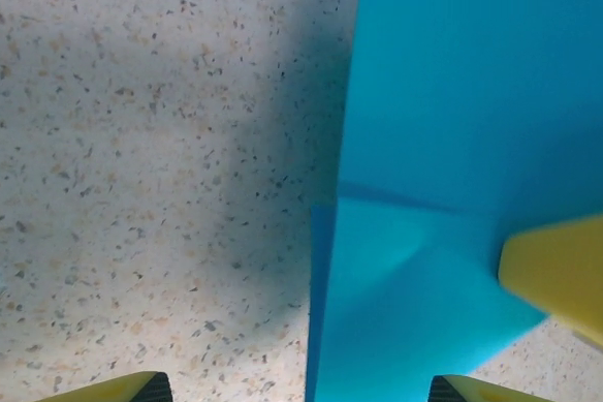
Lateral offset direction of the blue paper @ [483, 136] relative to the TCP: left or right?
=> Hmm, right.
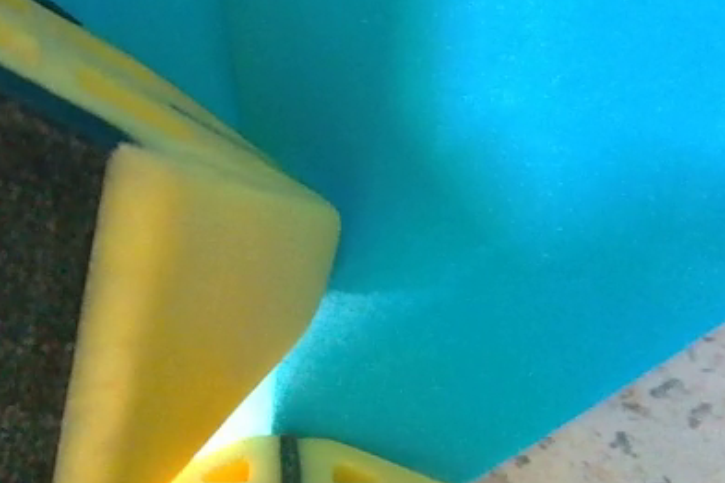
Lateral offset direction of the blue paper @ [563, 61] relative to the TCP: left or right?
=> Hmm, right.
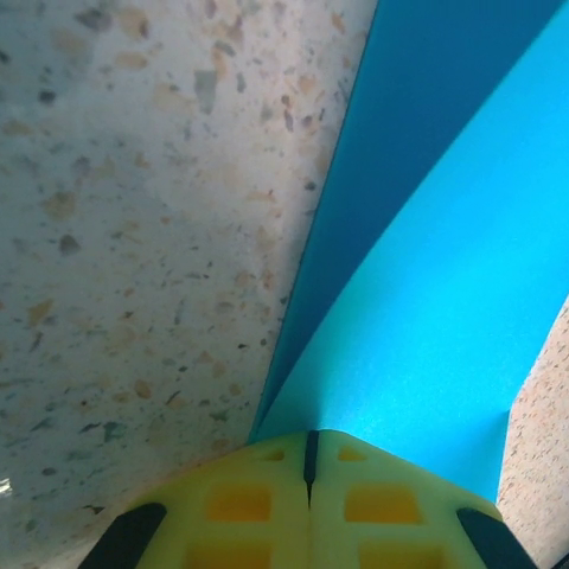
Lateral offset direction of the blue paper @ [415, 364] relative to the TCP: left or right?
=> Hmm, right.
